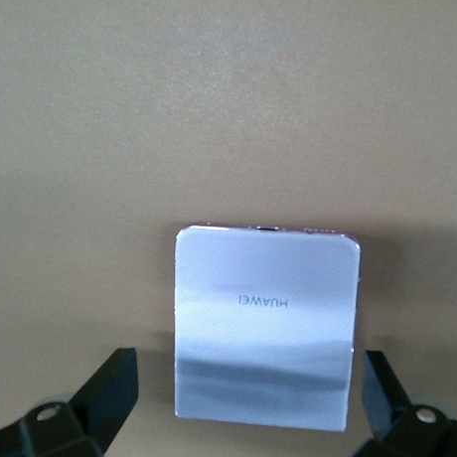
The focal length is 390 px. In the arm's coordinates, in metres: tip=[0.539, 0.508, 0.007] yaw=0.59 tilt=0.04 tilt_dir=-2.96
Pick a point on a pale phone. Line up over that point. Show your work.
Pale phone: pixel (266, 326)
Going straight down, the gripper lands at: (253, 360)
Error right in the picture ≈ 0.006 m
Error up in the picture ≈ 0.016 m
Picture right, in the arm's axes = (cos(yaw), sin(yaw)) = (cos(0.59), sin(0.59)) = (0.831, 0.556)
Picture up, in the arm's axes = (-sin(yaw), cos(yaw)) = (-0.556, 0.831)
Move = error right * picture right + error up * picture up = 0.006 * (0.831, 0.556) + 0.016 * (-0.556, 0.831) = (-0.004, 0.017) m
Target = tip + move = (0.539, 0.508) + (-0.004, 0.017) = (0.535, 0.525) m
Distance to move = sqrt((-0.004)^2 + 0.017^2) = 0.017 m
Lined up to begin with (within 0.02 m)? 0.017 < 0.02, so yes
